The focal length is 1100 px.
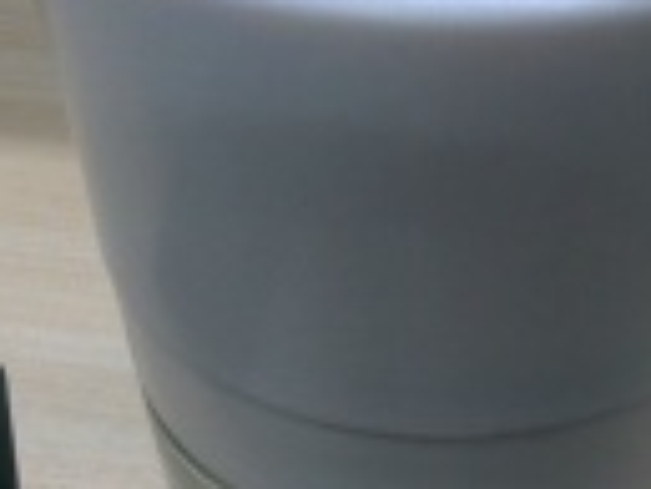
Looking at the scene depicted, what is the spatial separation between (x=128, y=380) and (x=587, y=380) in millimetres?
151

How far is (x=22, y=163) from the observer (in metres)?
0.269

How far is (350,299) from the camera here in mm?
76

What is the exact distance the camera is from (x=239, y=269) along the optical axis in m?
0.078

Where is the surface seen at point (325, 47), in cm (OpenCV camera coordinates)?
(0.0, -1.1, 6.4)

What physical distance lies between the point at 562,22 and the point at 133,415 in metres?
0.164

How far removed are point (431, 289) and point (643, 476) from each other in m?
0.032

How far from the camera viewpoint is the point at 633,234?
0.235 feet

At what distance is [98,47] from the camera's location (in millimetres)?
75

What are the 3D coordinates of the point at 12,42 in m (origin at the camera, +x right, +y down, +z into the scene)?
(-0.082, -0.053, 0.309)

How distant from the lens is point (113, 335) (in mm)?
227

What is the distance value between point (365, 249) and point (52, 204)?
19.6 cm

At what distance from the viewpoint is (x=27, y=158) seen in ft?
0.887

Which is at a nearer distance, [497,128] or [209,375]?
[497,128]

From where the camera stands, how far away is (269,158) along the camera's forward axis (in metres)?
0.070

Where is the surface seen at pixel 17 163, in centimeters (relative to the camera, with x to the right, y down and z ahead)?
(-7.1, -1.8, 26.9)

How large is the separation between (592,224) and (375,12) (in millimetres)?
20

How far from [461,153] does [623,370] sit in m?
0.025

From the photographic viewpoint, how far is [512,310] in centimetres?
7.4
